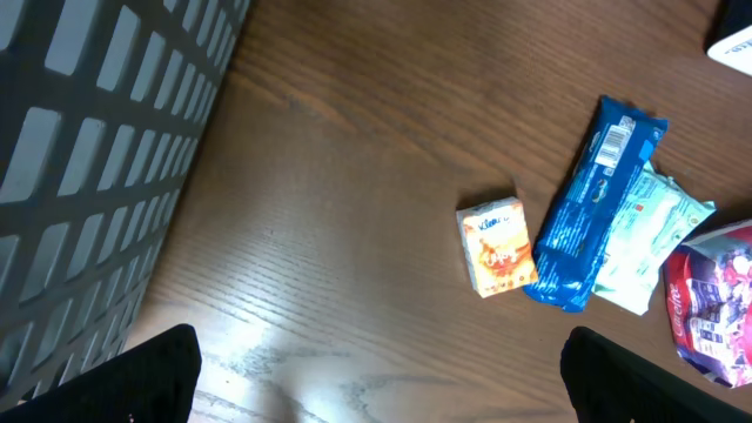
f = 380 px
- Tell me the sideways offset of the blue Oreo pack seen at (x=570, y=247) relative to the end effector. Tell me briefly.
- 167 millimeters to the right, more or less.
- Tell me the sideways offset of the small orange box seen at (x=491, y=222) relative to the end effector. Tell me briefly.
- 92 millimeters to the right, more or less.
- Tell me the sideways offset of the green packet relative to the end effector. Tell me briefly.
- 242 millimeters to the right, more or less.
- The blue Oreo pack — how far ahead of the fingertips along the approach axis? Tell me briefly.
- The blue Oreo pack: 213 millimeters.
